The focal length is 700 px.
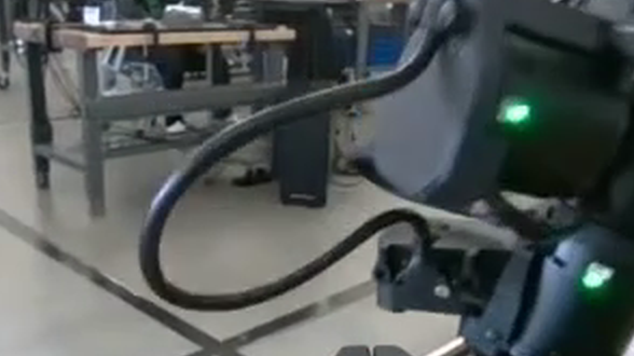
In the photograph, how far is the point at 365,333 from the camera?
2400 mm

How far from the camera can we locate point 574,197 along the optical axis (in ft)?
0.814

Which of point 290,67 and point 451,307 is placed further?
point 290,67

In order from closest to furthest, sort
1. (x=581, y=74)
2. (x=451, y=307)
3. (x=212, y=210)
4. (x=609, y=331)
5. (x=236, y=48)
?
1. (x=581, y=74)
2. (x=609, y=331)
3. (x=451, y=307)
4. (x=212, y=210)
5. (x=236, y=48)

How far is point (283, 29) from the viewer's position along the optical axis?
3709 mm

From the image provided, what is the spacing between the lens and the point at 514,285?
0.267 meters

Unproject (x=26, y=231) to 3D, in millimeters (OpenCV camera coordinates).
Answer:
(-1318, 247, 3150)

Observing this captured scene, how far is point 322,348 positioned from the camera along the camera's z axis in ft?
7.477

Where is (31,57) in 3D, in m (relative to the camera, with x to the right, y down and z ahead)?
(-1.468, -0.613, 3.657)

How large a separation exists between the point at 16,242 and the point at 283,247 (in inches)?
46.24

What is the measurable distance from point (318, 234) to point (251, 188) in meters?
0.757

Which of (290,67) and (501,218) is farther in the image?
(290,67)

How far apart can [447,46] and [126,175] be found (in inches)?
156.64

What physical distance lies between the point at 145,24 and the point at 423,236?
3423 millimetres

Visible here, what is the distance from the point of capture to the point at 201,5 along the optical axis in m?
3.738

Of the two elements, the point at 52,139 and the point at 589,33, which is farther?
the point at 52,139

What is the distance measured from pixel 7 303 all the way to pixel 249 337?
90.6 cm

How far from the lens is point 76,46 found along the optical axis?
3312 mm

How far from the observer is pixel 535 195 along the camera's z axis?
24.2cm

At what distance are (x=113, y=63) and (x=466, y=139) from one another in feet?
12.523

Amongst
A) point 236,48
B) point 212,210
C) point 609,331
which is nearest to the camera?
point 609,331

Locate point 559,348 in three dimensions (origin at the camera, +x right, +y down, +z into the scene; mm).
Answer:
(91, 64, 257)

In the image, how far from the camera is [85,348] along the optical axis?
2.195 metres
